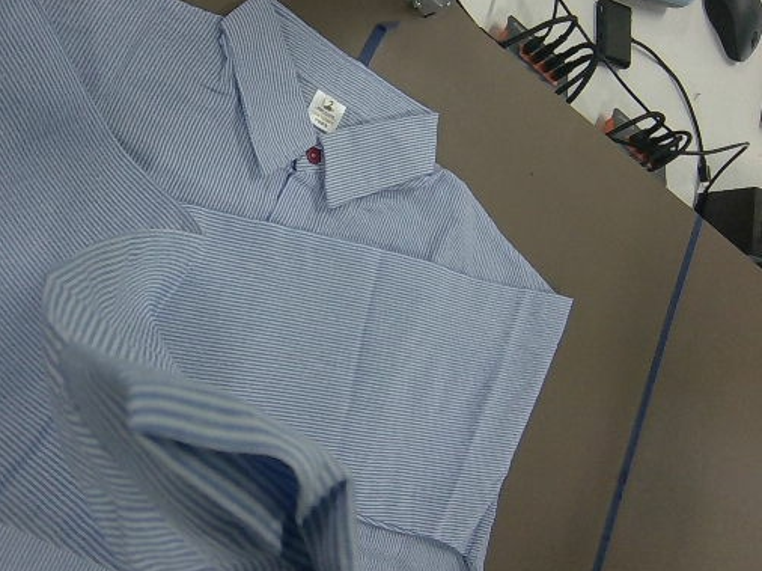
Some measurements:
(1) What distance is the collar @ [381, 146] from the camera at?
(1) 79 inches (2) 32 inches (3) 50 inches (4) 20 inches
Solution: (4) 20 inches
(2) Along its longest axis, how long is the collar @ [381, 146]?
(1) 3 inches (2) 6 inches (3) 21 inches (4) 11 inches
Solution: (2) 6 inches
